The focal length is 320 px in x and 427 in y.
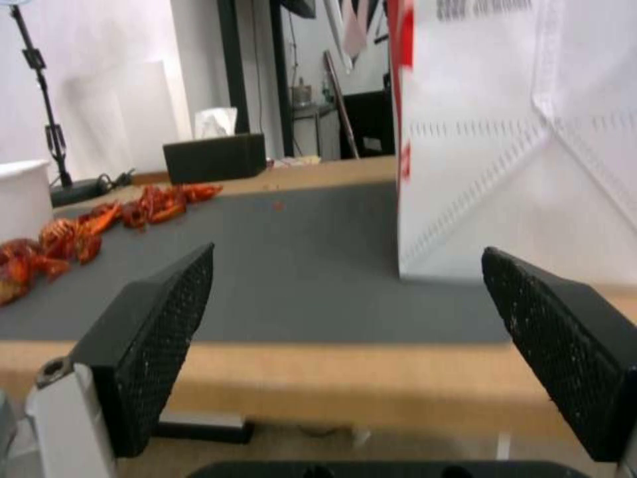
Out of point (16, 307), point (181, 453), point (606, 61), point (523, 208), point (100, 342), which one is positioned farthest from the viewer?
point (181, 453)

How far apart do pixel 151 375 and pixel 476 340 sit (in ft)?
0.637

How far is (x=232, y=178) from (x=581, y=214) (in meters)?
0.685

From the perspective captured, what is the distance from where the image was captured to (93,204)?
727 millimetres

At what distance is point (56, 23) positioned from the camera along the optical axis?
2.828ft

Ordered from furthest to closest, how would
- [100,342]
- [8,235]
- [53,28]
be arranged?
[53,28], [8,235], [100,342]

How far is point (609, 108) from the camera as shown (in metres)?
0.199

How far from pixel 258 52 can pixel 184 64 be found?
1.174 feet

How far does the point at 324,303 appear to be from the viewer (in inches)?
10.53

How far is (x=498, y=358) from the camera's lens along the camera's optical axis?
19.2 cm

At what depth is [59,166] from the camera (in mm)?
788

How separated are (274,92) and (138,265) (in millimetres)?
1123

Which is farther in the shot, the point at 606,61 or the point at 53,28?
the point at 53,28

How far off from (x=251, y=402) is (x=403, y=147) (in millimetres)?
179

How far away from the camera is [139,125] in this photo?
0.862 metres

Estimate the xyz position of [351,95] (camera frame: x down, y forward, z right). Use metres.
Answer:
(-0.904, 2.641, 0.256)

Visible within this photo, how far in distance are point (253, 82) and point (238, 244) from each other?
81.9 cm

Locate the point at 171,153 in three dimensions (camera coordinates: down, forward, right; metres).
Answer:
(-0.160, 0.776, -0.361)

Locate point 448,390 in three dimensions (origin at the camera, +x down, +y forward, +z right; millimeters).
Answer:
(62, 178, 71)

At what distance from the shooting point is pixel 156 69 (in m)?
0.803

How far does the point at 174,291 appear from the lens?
88mm

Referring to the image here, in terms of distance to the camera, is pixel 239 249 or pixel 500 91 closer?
pixel 500 91

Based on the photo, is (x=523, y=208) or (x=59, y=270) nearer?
(x=523, y=208)
